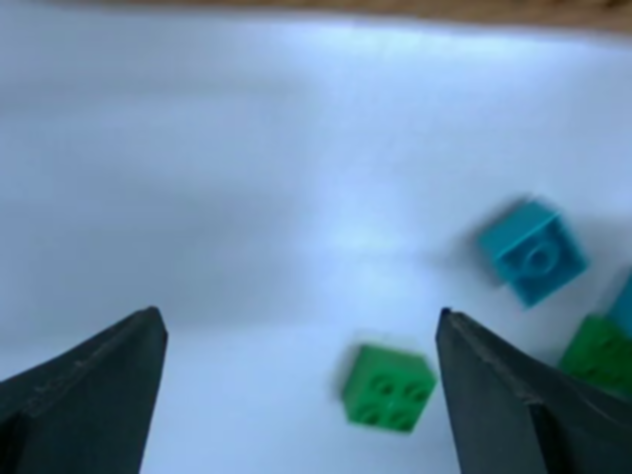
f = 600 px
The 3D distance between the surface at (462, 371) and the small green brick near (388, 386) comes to 13 cm.
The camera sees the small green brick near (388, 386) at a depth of 26 cm.
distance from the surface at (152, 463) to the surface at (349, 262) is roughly 13 cm
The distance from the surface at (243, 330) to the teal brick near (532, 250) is 12 cm.
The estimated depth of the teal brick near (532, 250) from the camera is 24 cm.
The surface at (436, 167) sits 24 cm from the camera.
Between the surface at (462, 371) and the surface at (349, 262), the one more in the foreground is the surface at (462, 371).
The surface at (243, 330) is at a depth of 26 cm.
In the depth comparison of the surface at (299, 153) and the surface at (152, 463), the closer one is the surface at (299, 153).
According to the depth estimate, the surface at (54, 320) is 24 cm from the camera.
